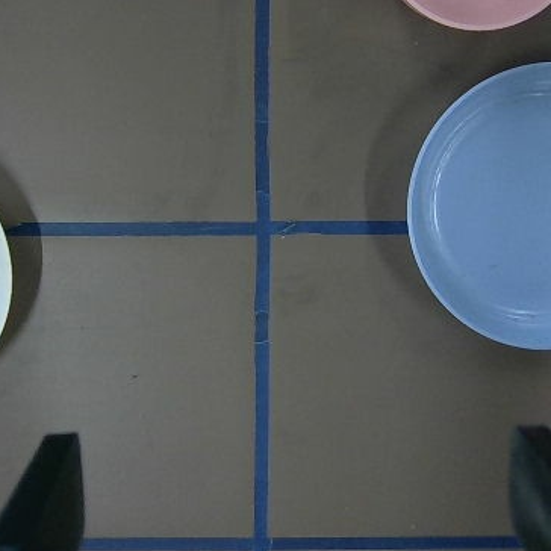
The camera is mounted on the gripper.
the blue plate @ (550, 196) side-to-side offset relative to the gripper (m; count right as positive)	0.211
the blue plate distance along gripper axis (m)	0.353
up/down move to align with the blue plate (tool frame) (m; count down as positive)	-0.016
